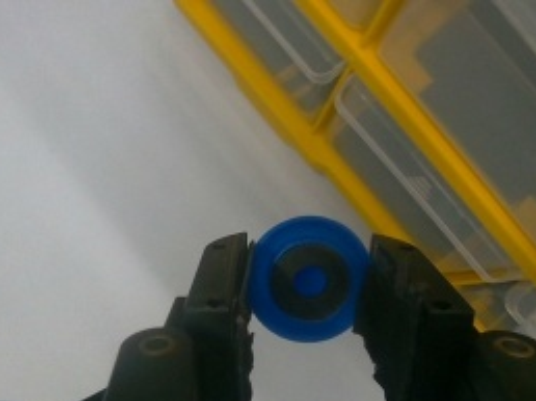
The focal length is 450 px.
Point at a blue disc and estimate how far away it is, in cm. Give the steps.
Pixel: (310, 254)
Endpoints: (290, 339), (321, 216)
Size in the image = √((321 − 290)² + (339 − 216)²) = 127 px
Physical size ≈ 2.6 cm
Distance from the camera = focal length × physical size / size in the image = 450 × 2.6 / 127 = 9.2 cm
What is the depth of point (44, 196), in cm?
28.2
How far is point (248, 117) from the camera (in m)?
0.30
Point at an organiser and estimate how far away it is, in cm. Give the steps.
Pixel: (391, 165)
Endpoints: (335, 99), (488, 280)
Size in the image = √((488 − 335)² + (280 − 99)²) = 237 px
Physical size ≈ 11.0 cm
Distance from the camera = focal length × physical size / size in the image = 450 × 11.0 / 237 = 20.9 cm
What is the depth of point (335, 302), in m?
0.09
